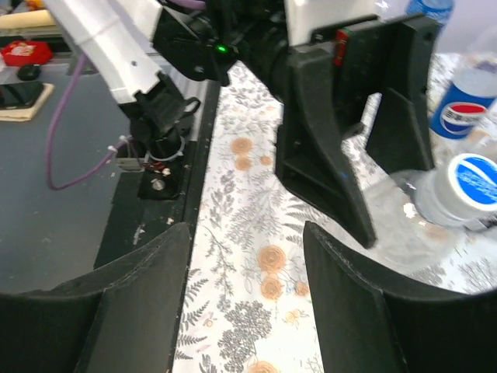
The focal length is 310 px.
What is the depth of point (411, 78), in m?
0.188
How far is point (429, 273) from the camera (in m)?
0.396
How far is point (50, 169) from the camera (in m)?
0.555
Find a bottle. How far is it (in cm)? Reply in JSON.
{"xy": [420, 209], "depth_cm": 16.0}
